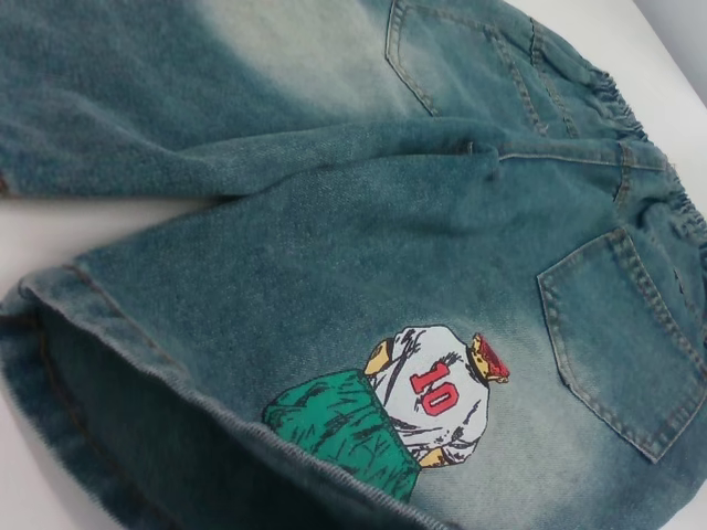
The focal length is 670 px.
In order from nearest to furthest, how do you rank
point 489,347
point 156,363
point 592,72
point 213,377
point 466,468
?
point 156,363 < point 213,377 < point 466,468 < point 489,347 < point 592,72

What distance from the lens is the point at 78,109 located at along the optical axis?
240mm

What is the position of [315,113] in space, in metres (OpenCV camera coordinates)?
(-0.015, -0.077, 0.330)

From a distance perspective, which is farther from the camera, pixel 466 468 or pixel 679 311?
pixel 679 311

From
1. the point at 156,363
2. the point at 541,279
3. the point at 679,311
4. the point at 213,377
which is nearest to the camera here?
the point at 156,363

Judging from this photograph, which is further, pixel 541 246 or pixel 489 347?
pixel 541 246

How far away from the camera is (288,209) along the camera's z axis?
271mm

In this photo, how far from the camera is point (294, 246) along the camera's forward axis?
0.27 m

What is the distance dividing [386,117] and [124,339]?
0.678 feet

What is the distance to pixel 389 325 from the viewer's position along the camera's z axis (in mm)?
282

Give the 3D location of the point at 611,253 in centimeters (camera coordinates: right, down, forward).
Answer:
(16.5, -1.0, 42.1)

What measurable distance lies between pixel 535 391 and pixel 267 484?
0.535ft

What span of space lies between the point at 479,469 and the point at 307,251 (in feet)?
0.38

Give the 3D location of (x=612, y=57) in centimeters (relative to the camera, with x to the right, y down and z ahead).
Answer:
(25.2, -20.0, 64.3)

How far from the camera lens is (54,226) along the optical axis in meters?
0.22

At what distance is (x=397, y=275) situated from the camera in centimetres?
30.4

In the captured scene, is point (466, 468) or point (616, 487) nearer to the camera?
point (466, 468)

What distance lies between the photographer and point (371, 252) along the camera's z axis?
30.3 centimetres

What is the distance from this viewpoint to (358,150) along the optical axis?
291mm

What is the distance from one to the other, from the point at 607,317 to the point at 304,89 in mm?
214

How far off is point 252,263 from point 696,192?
0.49 m

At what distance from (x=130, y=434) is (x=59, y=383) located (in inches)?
1.00

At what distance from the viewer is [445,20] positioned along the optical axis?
1.480 feet
